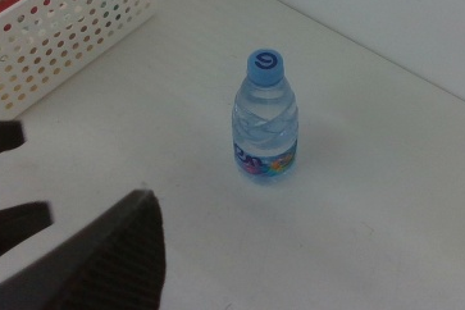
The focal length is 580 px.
Work out how far the gripper fingertips are from the bottle at pixel x=264, y=112. In mm, please. Roughly is fine. Answer: Roughly 397mm.
